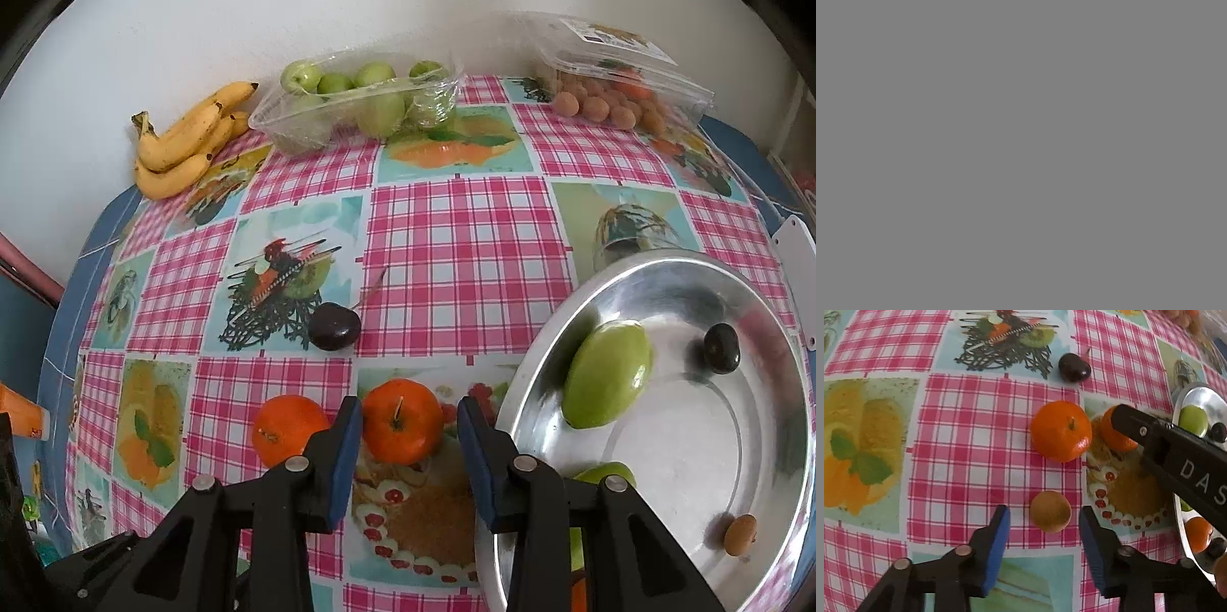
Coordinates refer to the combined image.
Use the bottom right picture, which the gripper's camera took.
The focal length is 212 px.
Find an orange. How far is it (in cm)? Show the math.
Position in the image: (1061, 430)
Opposite edges: (1036, 413), (1086, 449)
Apparent span = √((1086 - 1036)² + (449 - 413)²) = 62 px
Real span ≈ 3.9 cm
Depth = focal length × real span / apparent span = 212 × 3.9 / 62 = 13.3 cm
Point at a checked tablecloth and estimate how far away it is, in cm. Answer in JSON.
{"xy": [956, 436], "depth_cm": 13.8}
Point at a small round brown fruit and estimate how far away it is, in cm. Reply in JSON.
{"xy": [1050, 511], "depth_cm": 12.5}
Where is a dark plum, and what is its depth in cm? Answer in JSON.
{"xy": [1074, 367], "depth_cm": 15.7}
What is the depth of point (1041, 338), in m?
0.177
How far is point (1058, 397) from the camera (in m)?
0.167
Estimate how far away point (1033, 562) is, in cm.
13.4
